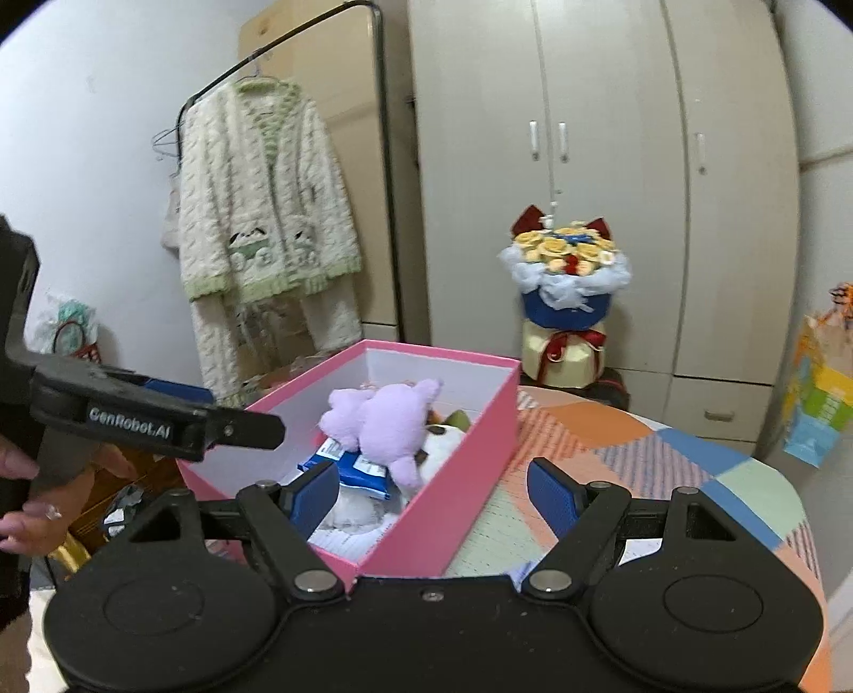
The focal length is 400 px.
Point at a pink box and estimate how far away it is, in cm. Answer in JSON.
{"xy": [421, 542], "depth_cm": 25.1}
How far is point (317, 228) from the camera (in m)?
1.121
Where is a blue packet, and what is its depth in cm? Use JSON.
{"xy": [360, 475], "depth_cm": 33.9}
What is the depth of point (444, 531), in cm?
28.6
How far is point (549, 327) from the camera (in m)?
0.794
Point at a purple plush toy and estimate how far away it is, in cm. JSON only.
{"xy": [386, 422], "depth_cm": 34.6}
